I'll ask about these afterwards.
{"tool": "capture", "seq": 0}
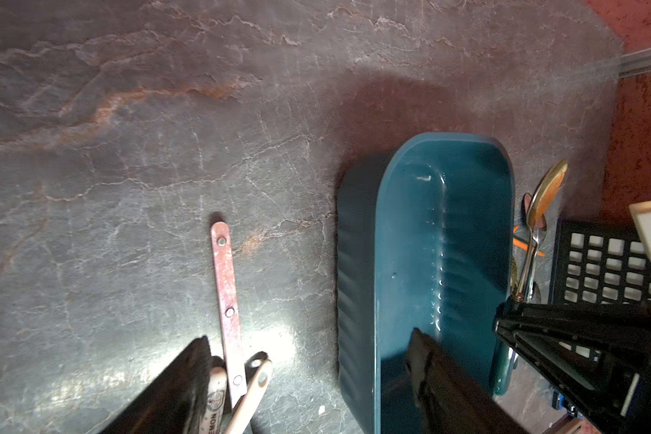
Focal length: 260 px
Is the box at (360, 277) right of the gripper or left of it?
Right, that's it.

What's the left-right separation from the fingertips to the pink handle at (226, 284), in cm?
My estimate is 5.6 cm left.

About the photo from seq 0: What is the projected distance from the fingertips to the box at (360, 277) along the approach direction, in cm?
Roughly 7.8 cm ahead of the tips.

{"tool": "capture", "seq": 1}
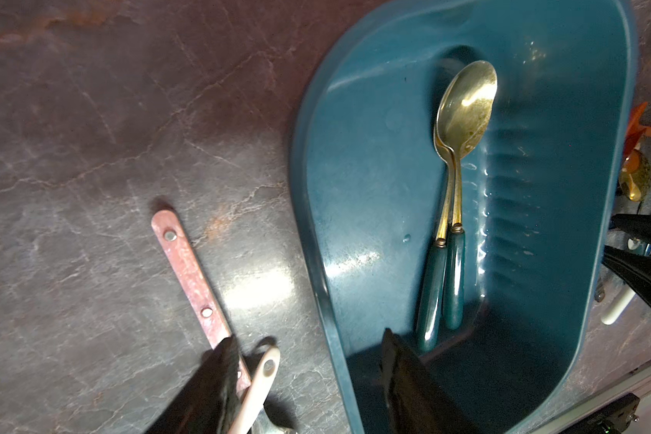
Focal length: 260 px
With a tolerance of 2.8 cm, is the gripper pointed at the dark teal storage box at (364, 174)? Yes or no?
no

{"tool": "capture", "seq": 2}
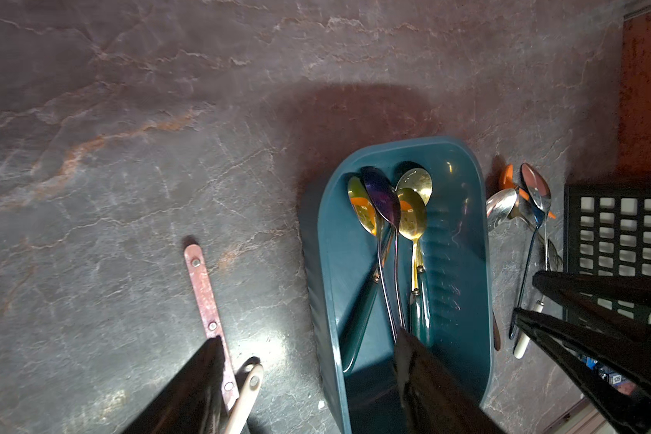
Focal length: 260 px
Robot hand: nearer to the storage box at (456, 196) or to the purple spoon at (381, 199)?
Go with the purple spoon.

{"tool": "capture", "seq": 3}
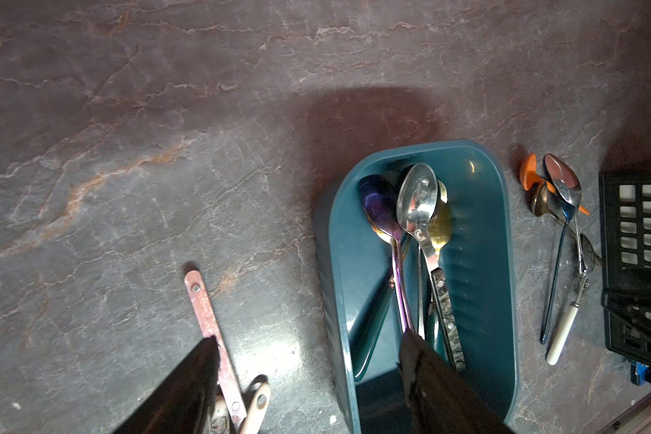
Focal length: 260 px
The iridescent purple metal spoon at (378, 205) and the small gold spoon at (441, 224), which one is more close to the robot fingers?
closer: the iridescent purple metal spoon

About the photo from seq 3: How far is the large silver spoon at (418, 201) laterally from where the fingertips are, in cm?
9.1 cm right or so.

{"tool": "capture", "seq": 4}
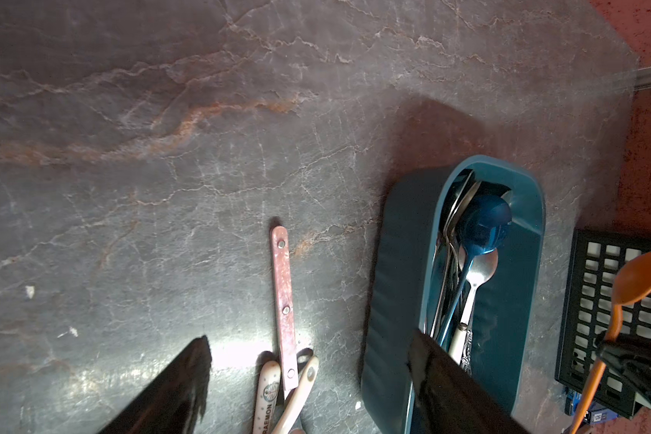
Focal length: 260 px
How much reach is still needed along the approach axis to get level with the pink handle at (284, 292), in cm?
Close to 7.8 cm.

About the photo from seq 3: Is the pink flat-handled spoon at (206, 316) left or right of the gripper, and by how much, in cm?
I'd say 7.7 cm left.

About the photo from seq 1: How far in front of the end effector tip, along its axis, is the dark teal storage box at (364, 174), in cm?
It's 8.9 cm.

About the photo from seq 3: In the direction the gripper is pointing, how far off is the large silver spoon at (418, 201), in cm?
13.3 cm in the pointing direction.

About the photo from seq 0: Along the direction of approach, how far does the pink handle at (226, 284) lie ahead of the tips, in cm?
6.9 cm ahead.

